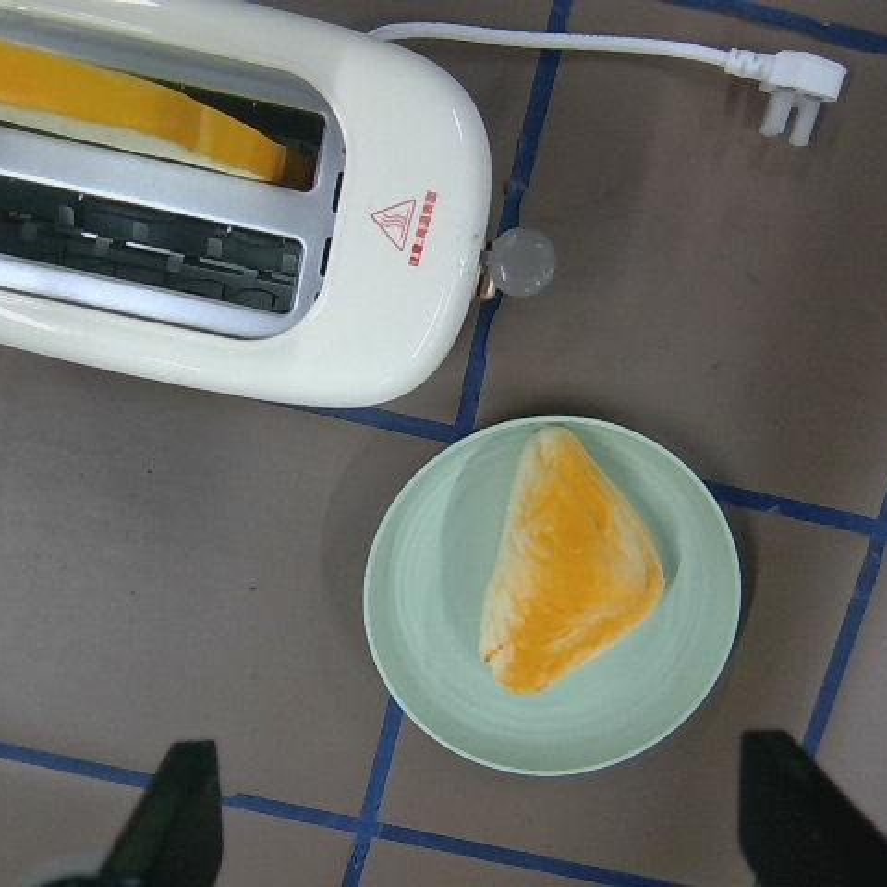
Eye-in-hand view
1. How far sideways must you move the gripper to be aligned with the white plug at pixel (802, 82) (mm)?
right by 174
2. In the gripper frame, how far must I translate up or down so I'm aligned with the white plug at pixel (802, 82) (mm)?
up by 207
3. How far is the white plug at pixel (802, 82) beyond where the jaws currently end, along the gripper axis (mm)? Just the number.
265
